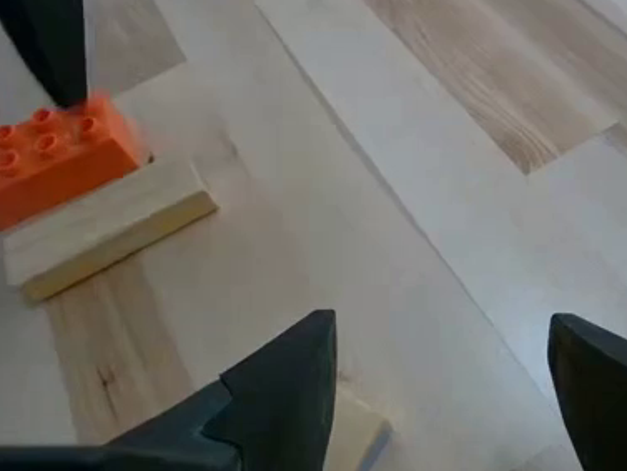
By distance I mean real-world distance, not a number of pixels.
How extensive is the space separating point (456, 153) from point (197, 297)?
0.11 m

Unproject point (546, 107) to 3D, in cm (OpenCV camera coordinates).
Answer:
(9.2, -5.1, 20.1)

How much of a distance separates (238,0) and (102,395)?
0.20m

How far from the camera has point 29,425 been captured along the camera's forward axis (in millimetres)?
194

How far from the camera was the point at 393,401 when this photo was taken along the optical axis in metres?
0.16

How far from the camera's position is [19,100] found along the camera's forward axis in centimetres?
28.4

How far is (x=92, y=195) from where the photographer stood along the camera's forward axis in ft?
0.72

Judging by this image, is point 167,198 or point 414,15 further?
point 414,15

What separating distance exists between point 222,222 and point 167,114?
69 millimetres

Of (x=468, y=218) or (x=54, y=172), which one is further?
(x=54, y=172)

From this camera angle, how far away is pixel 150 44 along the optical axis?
0.28m

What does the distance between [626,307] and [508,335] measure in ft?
0.13

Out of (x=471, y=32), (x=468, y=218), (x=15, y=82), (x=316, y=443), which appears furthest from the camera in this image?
(x=15, y=82)

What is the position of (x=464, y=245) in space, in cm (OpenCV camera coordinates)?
(5.3, 0.3, 18.2)

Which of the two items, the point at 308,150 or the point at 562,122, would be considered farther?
the point at 308,150

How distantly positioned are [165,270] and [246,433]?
0.504ft

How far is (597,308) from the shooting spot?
15.8cm

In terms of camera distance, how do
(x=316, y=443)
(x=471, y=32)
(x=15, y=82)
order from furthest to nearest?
(x=15, y=82)
(x=471, y=32)
(x=316, y=443)

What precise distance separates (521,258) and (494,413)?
0.05m

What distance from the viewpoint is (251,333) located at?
0.616 feet

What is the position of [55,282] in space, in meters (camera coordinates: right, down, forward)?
(-0.092, 0.017, 0.213)

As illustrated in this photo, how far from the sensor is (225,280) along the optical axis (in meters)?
0.20

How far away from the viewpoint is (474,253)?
0.589ft
